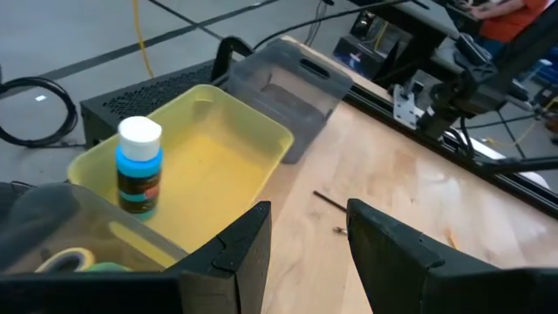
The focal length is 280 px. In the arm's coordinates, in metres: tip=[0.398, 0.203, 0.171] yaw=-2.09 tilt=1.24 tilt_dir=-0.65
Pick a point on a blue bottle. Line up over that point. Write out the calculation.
Blue bottle: pixel (139, 170)
Spot straight below the gripper: below the image
Gap right in the image ≈ -0.090 m
Gap up in the image ≈ 0.081 m
Image right, in the arm's axes = (cos(yaw), sin(yaw)) = (cos(-2.09), sin(-2.09)) = (-0.496, -0.868)
Image up, in the arm's axes = (-sin(yaw), cos(yaw)) = (0.868, -0.496)
Move = gap right · image right + gap up · image up = -0.090 · (-0.496, -0.868) + 0.081 · (0.868, -0.496) = (0.115, 0.038) m
Goal = tip + move = (0.398, 0.203) + (0.115, 0.038) = (0.513, 0.241) m
Distance to move = √(0.115² + 0.038²) = 0.121 m
Lined up before the move (within 0.02 m)? 0.121 ≥ 0.02, so no
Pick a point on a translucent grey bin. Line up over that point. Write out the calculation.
Translucent grey bin: pixel (52, 217)
Spot straight below the gripper: below the image
Gap right in the image ≈ -0.126 m
Gap up in the image ≈ 0.039 m
Image right, in the arm's axes = (cos(yaw), sin(yaw)) = (cos(-2.09), sin(-2.09)) = (-0.496, -0.868)
Image up, in the arm's axes = (-sin(yaw), cos(yaw)) = (0.868, -0.496)
Move = gap right · image right + gap up · image up = -0.126 · (-0.496, -0.868) + 0.039 · (0.868, -0.496) = (0.096, 0.090) m
Goal = tip + move = (0.398, 0.203) + (0.096, 0.090) = (0.494, 0.293) m
Distance to move = √(0.096² + 0.090²) = 0.132 m
Lined up before the move (within 0.02 m)? 0.132 ≥ 0.02, so no
